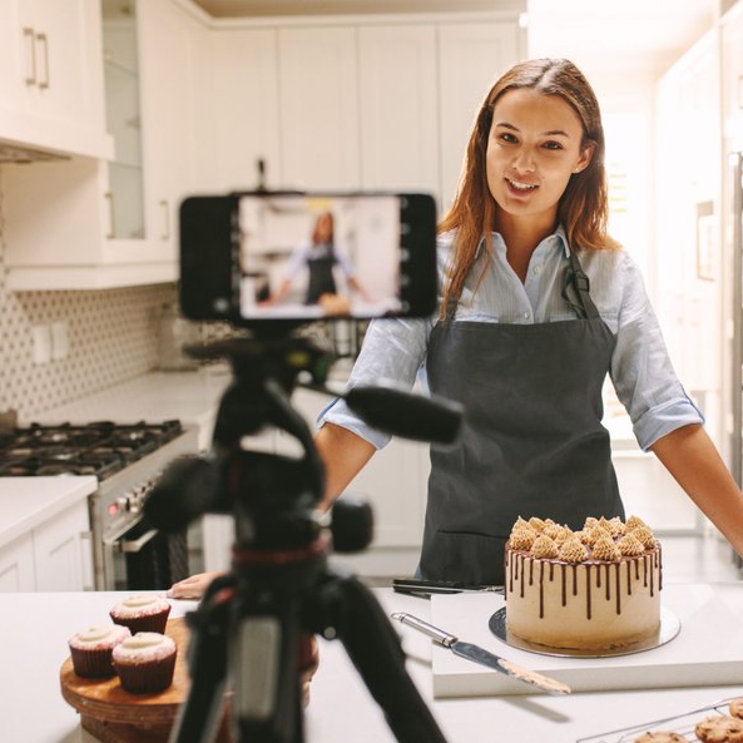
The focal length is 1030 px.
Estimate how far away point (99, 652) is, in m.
0.954
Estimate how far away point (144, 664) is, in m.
0.915
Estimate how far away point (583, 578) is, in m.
1.110
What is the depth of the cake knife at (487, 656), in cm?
105.9
